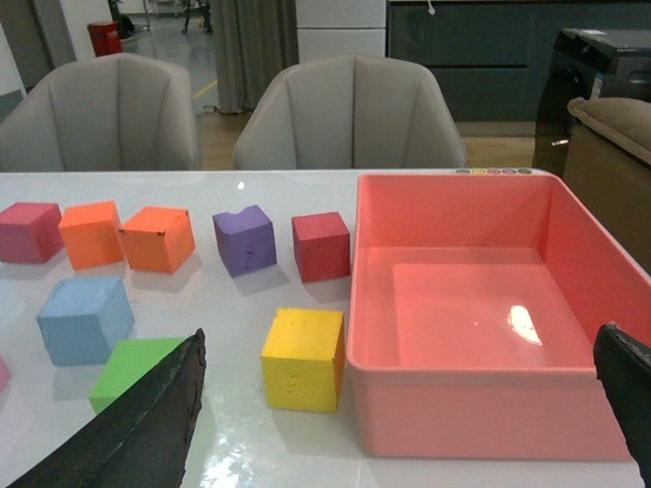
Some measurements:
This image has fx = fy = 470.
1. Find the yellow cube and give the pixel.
(304,358)
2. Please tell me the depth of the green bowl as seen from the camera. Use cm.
This photo doesn't show any green bowl.
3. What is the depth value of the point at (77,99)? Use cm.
approximately 108.8 cm
